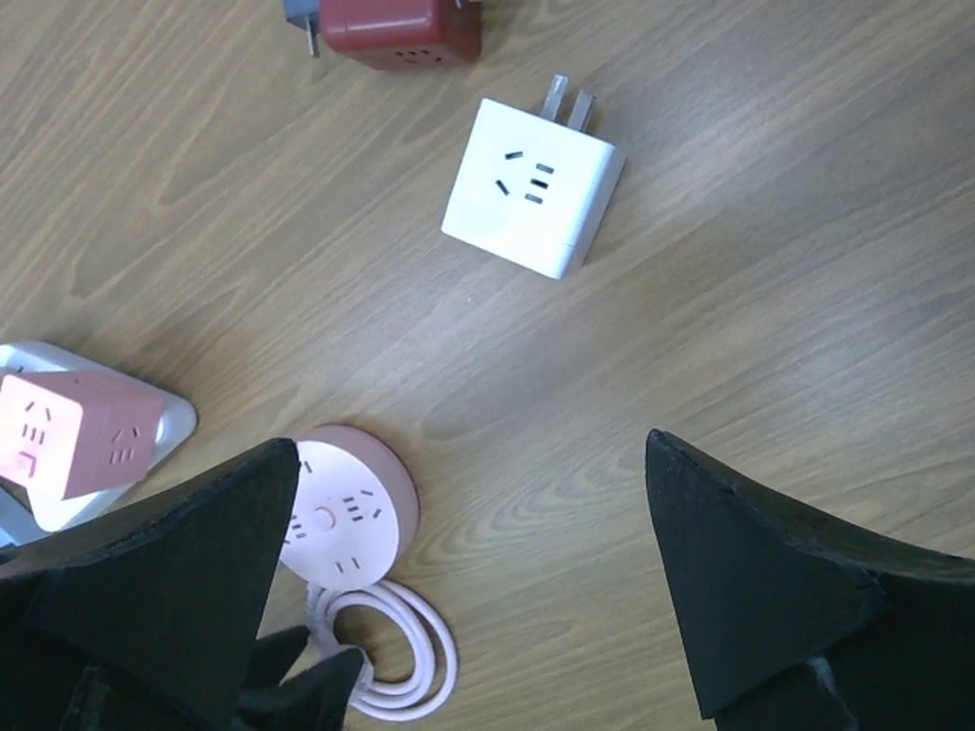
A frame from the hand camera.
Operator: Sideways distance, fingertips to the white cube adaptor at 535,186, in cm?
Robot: Should be 2.4 cm to the right.
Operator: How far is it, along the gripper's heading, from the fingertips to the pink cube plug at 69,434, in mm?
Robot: Approx. 102 mm.
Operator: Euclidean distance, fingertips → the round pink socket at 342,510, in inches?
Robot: Around 9.2 in, I'd say.
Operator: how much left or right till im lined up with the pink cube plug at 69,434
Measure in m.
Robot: Should be 0.224 m to the left.
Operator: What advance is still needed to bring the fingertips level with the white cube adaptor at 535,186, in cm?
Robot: 13.6 cm ahead.
